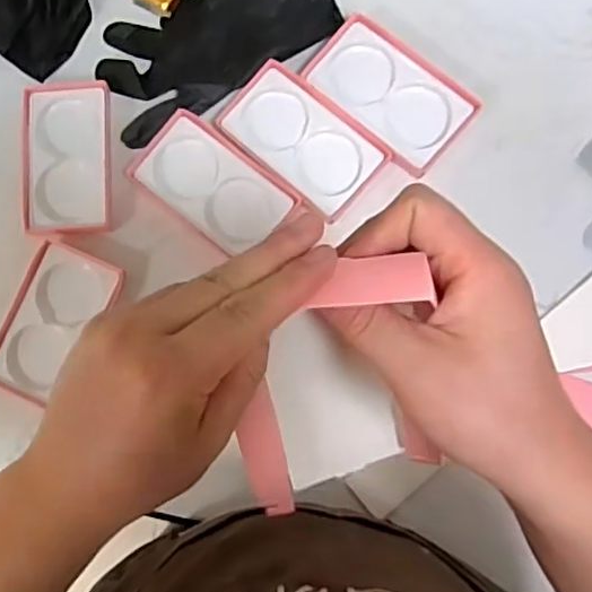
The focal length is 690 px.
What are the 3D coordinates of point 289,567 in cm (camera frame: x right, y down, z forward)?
(-0.7, 15.9, 41.3)

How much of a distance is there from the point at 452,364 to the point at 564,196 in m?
0.441

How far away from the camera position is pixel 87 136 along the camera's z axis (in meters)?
0.633

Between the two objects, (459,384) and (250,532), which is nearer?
(459,384)

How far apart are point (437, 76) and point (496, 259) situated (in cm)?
40.9

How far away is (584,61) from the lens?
2.294 feet

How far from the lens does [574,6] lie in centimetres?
70.1

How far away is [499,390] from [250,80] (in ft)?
1.483

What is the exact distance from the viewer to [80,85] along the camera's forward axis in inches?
25.24

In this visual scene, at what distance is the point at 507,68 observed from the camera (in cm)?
68.7

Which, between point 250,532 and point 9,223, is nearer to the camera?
point 250,532

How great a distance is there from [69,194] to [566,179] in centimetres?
45.5

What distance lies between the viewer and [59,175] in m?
0.628

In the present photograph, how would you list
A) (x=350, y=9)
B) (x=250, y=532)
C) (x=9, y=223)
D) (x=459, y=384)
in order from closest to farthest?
(x=459, y=384) < (x=250, y=532) < (x=9, y=223) < (x=350, y=9)

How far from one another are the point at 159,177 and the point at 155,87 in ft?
0.307

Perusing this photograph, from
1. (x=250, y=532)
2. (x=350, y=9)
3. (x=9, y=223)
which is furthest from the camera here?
(x=350, y=9)

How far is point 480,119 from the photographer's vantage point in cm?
68.0

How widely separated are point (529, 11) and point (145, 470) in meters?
0.608

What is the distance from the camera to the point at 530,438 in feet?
0.965

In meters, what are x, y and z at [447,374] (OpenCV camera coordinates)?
(0.057, 0.031, 0.292)

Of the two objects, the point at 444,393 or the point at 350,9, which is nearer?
the point at 444,393

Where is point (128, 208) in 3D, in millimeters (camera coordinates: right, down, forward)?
(-166, -86, 656)

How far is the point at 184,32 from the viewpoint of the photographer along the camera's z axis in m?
0.664
